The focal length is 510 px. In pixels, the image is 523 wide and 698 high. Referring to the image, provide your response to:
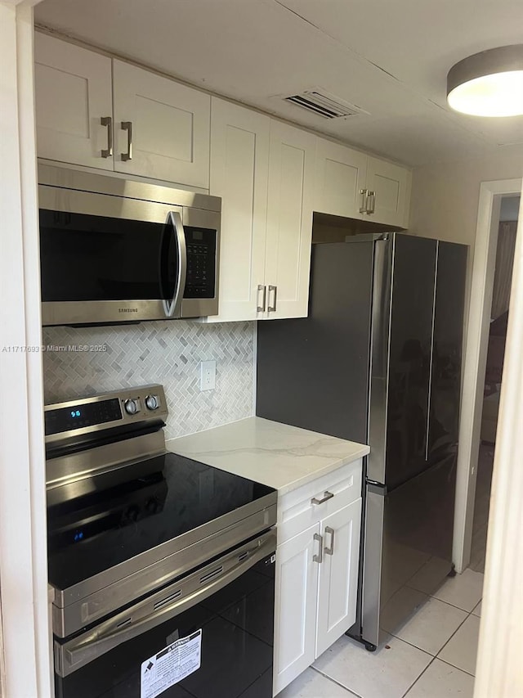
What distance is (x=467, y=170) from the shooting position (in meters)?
2.65

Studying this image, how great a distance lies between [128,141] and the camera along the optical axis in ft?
4.84

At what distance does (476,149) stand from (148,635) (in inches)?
96.7

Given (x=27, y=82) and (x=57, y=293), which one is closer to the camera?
(x=27, y=82)

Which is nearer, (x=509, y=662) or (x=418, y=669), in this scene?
(x=509, y=662)

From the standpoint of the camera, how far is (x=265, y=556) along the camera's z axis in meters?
1.67

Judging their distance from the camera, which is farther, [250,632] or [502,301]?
[502,301]

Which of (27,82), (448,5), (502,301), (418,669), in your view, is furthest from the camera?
(502,301)

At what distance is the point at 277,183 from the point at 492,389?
10.8 ft

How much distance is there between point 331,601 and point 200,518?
91cm

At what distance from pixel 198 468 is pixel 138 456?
0.24 meters

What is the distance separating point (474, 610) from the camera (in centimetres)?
256

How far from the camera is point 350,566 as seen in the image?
2162 millimetres

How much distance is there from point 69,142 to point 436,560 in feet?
8.11

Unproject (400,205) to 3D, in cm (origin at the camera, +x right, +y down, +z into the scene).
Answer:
(76, -78, 278)

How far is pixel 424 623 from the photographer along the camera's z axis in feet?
8.04

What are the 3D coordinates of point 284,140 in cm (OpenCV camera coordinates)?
(9, -82, 201)

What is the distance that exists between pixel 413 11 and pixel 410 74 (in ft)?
1.28

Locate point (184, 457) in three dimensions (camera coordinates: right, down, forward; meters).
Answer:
(-0.30, 0.42, 1.98)

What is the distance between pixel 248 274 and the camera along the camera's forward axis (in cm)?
195

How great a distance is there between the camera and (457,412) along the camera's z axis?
264 cm

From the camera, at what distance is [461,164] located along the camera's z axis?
105 inches

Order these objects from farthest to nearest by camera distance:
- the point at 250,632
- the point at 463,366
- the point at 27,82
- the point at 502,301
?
the point at 502,301, the point at 463,366, the point at 250,632, the point at 27,82
